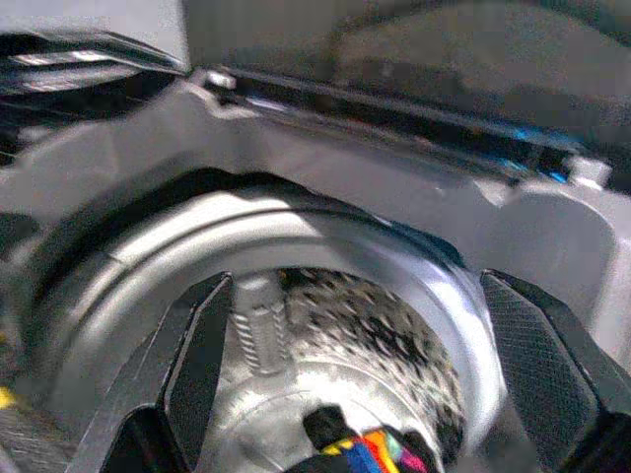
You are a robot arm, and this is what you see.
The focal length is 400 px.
Question: Compute the depth of pixel x=357, y=245 in camera coordinates. Tell me briefly.
Answer: Around 44.3 centimetres.

Question: Report the depth difference of pixel x=360, y=378 with respect to pixel x=140, y=164. Tell me briefly.
Answer: Something like 23.8 centimetres.

Question: Pixel x=209, y=71 is how far from the camera? Tell me briefly.
Answer: 42.6 centimetres.

Question: Would you say pixel x=235, y=126 lies more than 60 centimetres from where the camera is?
Answer: No.

Question: How much distance separates the camera from pixel x=93, y=281? Answer in a sentence.
Answer: It's roughly 39.3 centimetres from the lens.

Question: Let me know whether pixel x=290, y=95 is farther from the camera than 20 centimetres.
Answer: Yes.

